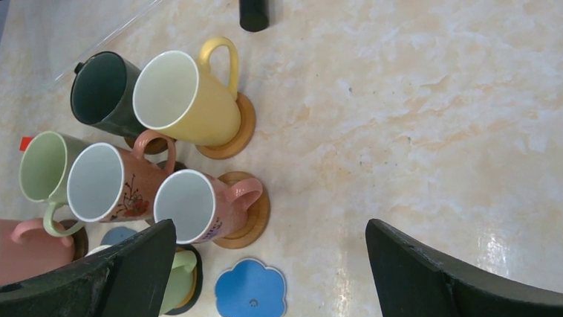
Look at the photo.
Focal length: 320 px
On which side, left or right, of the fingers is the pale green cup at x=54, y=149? Left
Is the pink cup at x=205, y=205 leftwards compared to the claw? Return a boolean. True
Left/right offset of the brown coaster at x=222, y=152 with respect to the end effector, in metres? Left: 0.064 metres
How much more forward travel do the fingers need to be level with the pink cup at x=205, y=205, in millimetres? 105 millimetres
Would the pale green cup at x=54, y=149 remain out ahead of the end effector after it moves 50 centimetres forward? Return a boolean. False
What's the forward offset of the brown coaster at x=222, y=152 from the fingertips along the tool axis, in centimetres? 20.0 centimetres
